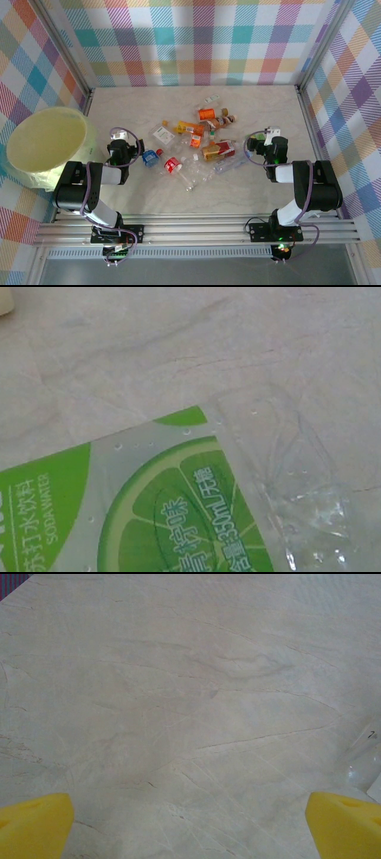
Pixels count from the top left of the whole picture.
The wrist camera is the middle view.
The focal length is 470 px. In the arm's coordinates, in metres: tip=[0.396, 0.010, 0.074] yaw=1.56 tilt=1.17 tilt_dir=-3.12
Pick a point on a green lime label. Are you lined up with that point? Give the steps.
Green lime label: at (164, 546)
Spot straight below the gripper: (192, 556)
Gap right in the picture: about -0.006 m
Gap up in the picture: about 0.003 m
Picture right, in the arm's axes = (cos(yaw), sin(yaw)) = (cos(1.56), sin(1.56)) = (0.011, 1.000)
Picture up, in the arm's axes = (-sin(yaw), cos(yaw)) = (-1.000, 0.011)
Move = gap right * picture right + gap up * picture up = -0.006 * (0.011, 1.000) + 0.003 * (-1.000, 0.011) = (-0.003, -0.006) m
Goal = tip + move = (0.396, 0.010) + (-0.003, -0.006) = (0.393, 0.004) m
Distance to move = sqrt((-0.003)^2 + (-0.006)^2) = 0.007 m
Lined up (within 0.02 m)? 0.007 < 0.02, so yes
